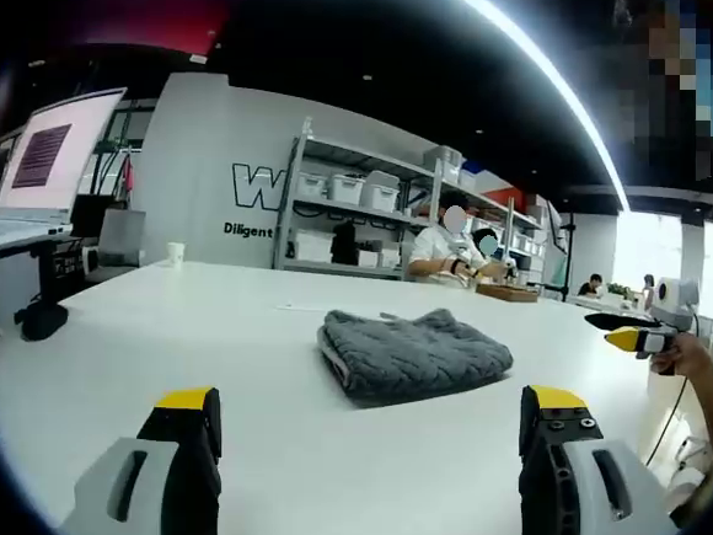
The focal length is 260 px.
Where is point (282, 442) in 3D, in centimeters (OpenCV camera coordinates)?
(-5.5, 12.5, 15.1)

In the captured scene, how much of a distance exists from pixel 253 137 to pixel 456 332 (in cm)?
289.2

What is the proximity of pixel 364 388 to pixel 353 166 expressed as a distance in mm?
2934

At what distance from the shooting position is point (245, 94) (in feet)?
7.57

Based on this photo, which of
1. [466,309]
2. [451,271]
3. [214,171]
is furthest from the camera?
[214,171]

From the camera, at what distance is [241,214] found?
99.59 inches

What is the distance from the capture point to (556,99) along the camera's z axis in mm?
1719

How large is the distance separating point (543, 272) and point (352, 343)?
526.2 cm

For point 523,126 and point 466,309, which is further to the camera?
point 523,126

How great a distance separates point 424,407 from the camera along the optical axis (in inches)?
8.68

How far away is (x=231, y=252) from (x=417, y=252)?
1.94 metres

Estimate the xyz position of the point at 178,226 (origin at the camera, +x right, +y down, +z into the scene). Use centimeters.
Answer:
(-181.7, -42.8, 218.8)

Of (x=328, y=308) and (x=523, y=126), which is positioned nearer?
(x=328, y=308)

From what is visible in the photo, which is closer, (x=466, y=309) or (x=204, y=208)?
(x=466, y=309)

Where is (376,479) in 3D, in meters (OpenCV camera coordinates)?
(0.012, 0.136, 0.126)

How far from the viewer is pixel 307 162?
2.67 meters

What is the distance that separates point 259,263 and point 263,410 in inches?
106.10

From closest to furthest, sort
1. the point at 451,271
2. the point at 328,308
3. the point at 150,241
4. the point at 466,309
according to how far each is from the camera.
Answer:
the point at 328,308, the point at 466,309, the point at 451,271, the point at 150,241

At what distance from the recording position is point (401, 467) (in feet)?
0.45

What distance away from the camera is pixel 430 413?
8.27 inches

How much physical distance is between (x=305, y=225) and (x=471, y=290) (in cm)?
199.5

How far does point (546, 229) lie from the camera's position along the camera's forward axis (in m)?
3.92

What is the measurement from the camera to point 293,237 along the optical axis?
8.351ft
